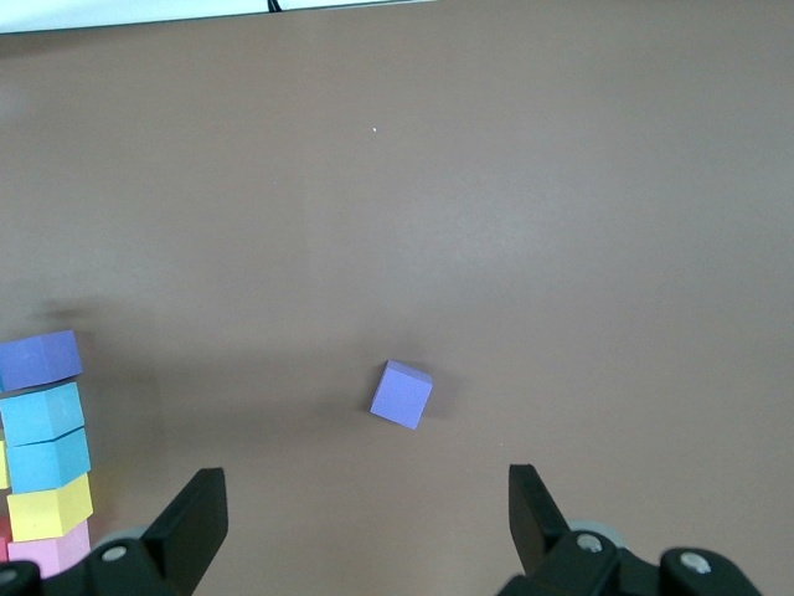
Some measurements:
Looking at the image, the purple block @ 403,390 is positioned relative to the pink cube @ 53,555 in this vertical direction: up.
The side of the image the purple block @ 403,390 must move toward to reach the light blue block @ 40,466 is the left.
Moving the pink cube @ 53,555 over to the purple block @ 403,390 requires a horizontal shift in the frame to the right.
